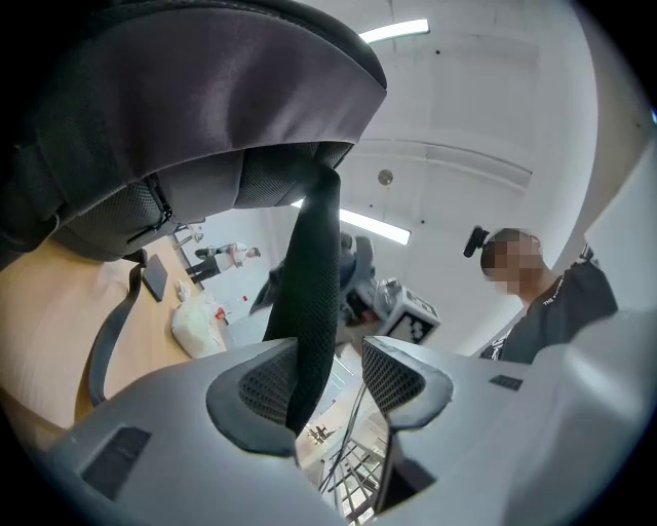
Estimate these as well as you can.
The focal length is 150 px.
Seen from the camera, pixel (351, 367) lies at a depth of 469.9 cm.
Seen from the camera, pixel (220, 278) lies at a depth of 427.4 cm.
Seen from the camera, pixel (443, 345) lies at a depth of 299.3 cm.
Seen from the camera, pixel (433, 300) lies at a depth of 286.2 cm.
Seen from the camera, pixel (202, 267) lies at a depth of 240.8 cm.
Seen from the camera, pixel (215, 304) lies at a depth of 59.0 cm.
